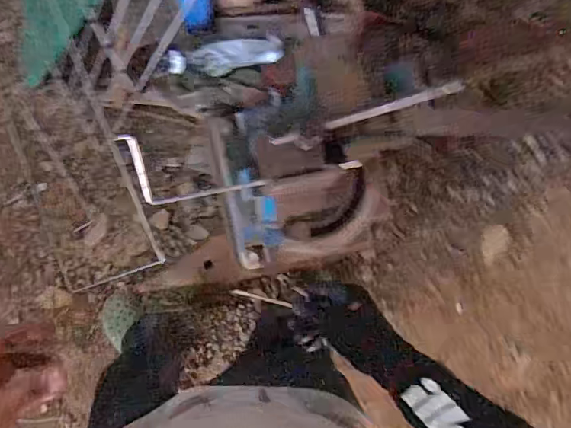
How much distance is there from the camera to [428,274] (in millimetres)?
1502

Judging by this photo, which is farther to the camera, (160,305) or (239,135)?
(160,305)

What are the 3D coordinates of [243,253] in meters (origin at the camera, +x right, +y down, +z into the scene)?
(-0.075, 0.069, 0.797)

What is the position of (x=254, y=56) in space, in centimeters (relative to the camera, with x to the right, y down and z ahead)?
(-5.7, -25.7, 78.5)

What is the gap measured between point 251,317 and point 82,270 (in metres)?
0.507

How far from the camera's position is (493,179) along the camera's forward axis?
1.455 metres

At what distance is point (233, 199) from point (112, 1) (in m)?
0.369

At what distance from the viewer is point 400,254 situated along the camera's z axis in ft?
5.000

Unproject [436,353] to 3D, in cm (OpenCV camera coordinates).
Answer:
(45.7, 44.2, 152.8)

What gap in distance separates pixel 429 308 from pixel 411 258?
0.531ft

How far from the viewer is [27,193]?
1.207 meters

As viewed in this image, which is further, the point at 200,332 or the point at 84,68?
the point at 200,332

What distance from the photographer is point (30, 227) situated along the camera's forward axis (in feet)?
3.978

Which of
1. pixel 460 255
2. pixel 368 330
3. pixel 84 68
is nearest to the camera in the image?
pixel 368 330

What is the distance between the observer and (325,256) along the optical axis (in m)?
0.776

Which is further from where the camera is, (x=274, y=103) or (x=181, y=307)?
(x=181, y=307)

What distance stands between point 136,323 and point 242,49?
829 mm

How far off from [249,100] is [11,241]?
0.859 metres

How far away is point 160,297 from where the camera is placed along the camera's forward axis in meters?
1.284

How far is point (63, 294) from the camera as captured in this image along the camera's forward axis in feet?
4.026

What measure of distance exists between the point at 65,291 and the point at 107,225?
0.737 ft

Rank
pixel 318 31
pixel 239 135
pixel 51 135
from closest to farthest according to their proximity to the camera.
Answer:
pixel 318 31 → pixel 239 135 → pixel 51 135

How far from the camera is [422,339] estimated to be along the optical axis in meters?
1.538
